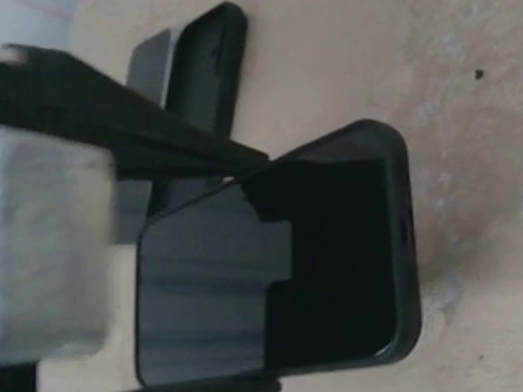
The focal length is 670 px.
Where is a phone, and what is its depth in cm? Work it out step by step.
Location: (283, 273)
Edge pixels: (264, 169), (281, 376)
Span in pixels = √((281 − 264)² + (376 − 169)²) = 208 px
Physical span ≈ 7.0 cm
Distance = focal length × physical span ÷ span in pixels = 670 × 7.0 ÷ 208 = 22.5 cm
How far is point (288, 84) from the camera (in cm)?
34.2
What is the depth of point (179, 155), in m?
0.203
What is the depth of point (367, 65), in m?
0.297
